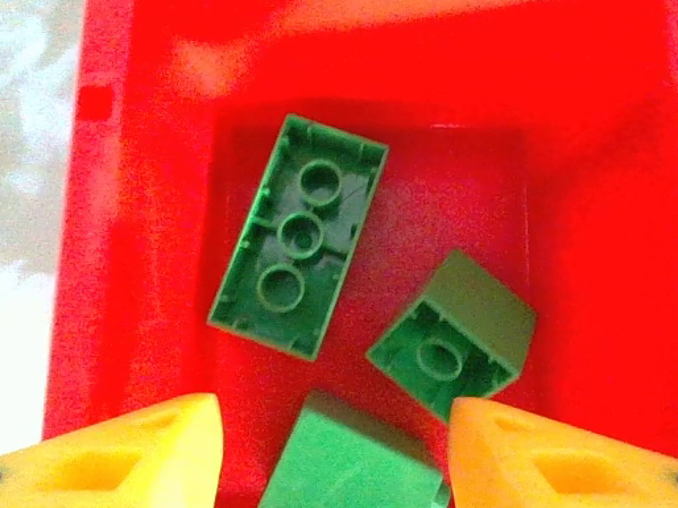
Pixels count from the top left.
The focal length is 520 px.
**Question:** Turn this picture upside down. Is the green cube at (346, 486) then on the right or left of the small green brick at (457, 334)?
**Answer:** right

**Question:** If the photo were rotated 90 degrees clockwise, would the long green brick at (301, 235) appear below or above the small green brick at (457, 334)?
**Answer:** above

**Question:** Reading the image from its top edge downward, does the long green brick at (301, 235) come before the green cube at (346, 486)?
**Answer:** yes

